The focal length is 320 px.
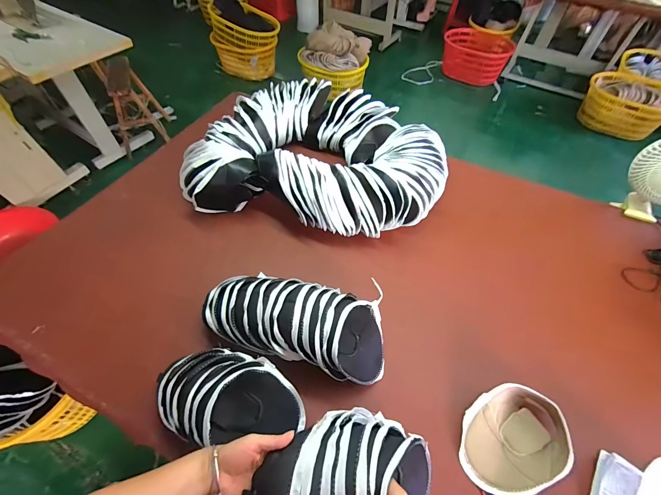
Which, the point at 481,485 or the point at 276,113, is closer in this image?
the point at 481,485

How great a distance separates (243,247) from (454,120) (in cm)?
225.4

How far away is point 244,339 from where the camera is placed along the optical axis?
681 mm

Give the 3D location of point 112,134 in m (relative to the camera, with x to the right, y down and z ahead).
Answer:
(-1.218, -0.630, 1.775)

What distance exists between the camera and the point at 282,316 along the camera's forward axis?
0.65 m

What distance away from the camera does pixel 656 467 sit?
0.56 meters

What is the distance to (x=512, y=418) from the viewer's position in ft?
2.17

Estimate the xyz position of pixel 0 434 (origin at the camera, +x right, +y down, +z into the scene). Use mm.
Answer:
(-1053, 598, 1014)

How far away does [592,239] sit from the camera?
94.8 centimetres

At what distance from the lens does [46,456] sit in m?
1.20

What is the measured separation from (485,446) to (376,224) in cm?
55.3

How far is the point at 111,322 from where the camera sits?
81.2 cm

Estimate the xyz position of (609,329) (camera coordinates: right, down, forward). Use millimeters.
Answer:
(741, 218, 844)

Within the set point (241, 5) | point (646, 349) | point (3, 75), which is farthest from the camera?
point (241, 5)

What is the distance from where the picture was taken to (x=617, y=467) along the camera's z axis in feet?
1.99

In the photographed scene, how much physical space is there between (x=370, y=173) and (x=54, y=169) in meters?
1.68

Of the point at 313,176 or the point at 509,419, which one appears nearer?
the point at 509,419

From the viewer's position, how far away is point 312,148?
1169 mm

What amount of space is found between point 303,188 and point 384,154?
0.913 feet

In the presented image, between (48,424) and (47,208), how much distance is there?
1178 millimetres

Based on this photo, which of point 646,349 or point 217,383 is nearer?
point 217,383

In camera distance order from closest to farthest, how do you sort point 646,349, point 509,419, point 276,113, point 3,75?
1. point 509,419
2. point 646,349
3. point 276,113
4. point 3,75

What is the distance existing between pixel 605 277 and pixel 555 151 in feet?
4.58
